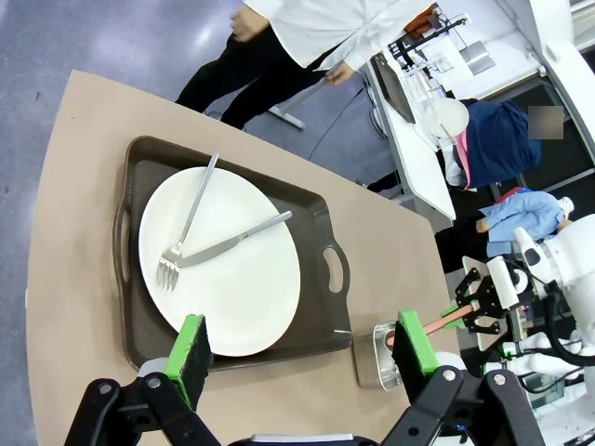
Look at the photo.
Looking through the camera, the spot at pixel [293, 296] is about 0.497 meters away.
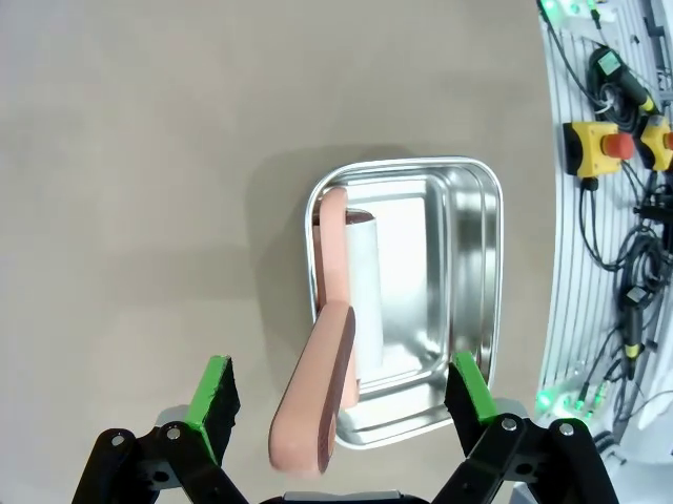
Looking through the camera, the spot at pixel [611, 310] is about 0.588 meters away.
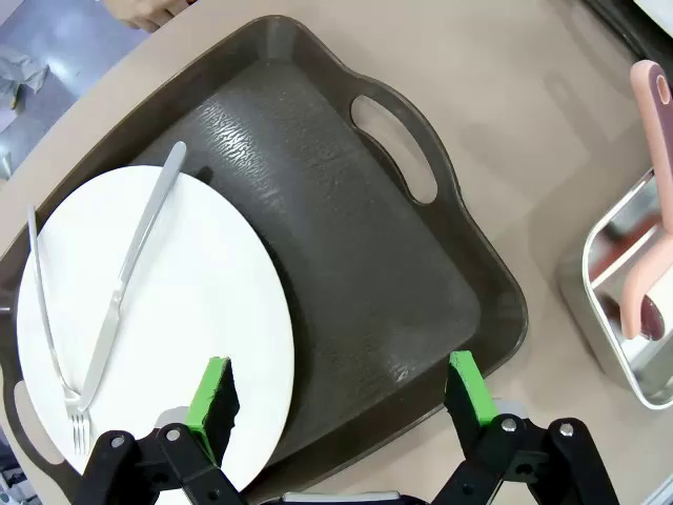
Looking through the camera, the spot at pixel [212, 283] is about 0.237 meters away.
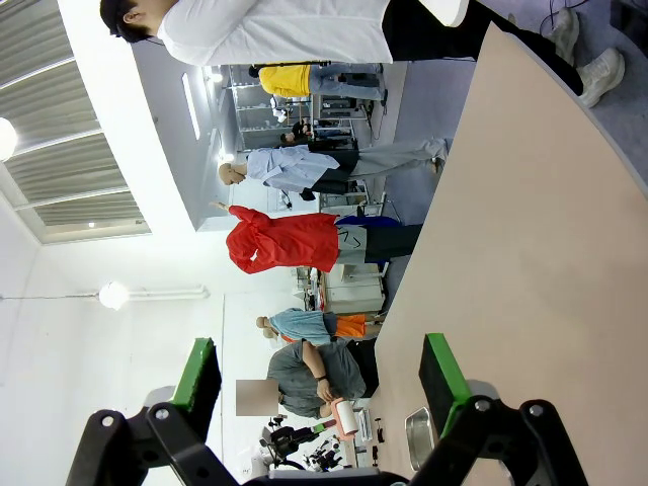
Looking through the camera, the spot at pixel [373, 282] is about 4.931 meters away.
